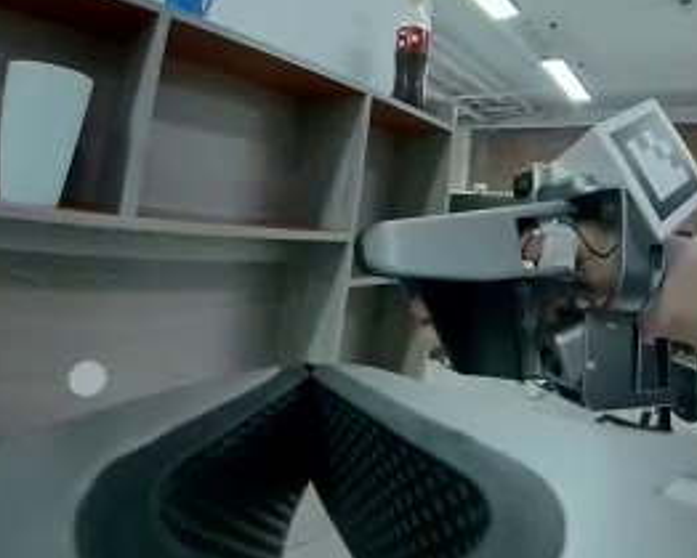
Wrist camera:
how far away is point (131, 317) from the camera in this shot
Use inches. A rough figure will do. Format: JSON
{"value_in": 19}
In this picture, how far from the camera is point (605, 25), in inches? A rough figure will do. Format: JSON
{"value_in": 106}
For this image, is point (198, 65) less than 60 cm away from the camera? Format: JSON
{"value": true}
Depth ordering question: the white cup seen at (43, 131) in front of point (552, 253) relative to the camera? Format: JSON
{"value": false}
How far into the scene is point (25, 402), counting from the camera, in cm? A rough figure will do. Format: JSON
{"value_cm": 42}
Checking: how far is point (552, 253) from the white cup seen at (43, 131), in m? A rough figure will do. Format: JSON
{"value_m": 0.38}
